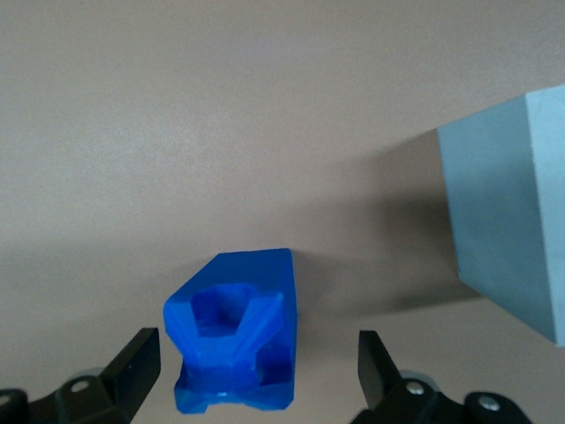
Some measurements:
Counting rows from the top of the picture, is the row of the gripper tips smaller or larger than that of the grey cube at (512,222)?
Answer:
Larger.
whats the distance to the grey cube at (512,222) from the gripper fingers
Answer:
Around 11.4 centimeters.
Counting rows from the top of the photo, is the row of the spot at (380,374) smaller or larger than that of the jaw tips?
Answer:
Larger.
